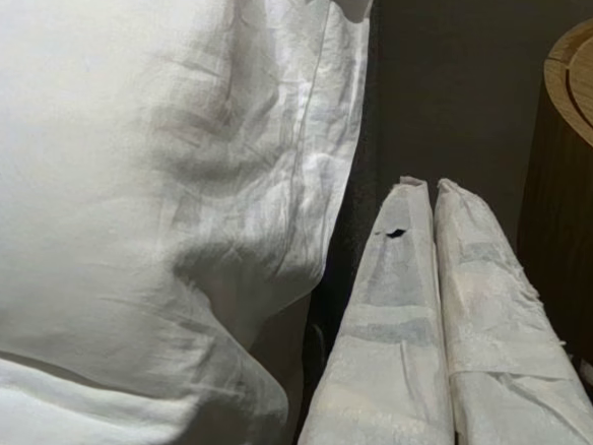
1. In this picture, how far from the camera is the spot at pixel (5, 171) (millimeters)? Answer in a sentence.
The camera sees the spot at pixel (5, 171) at a depth of 294mm.
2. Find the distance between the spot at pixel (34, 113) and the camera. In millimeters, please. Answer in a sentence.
The camera is separated from the spot at pixel (34, 113) by 309mm.
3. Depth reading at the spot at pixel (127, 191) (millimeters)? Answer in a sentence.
In camera coordinates, the spot at pixel (127, 191) has a depth of 295mm.
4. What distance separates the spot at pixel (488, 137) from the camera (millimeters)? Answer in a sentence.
From the lens, the spot at pixel (488, 137) is about 822mm away.
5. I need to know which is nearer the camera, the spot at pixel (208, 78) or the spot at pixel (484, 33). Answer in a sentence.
For the spot at pixel (208, 78) versus the spot at pixel (484, 33), closer to the camera is the spot at pixel (208, 78).
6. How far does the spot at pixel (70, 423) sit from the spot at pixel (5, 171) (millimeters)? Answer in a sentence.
The segment joining the spot at pixel (5, 171) and the spot at pixel (70, 423) has a length of 108mm.
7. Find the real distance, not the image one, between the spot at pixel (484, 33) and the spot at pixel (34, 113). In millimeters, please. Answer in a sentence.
A string stretched from the spot at pixel (484, 33) to the spot at pixel (34, 113) would measure 573mm.
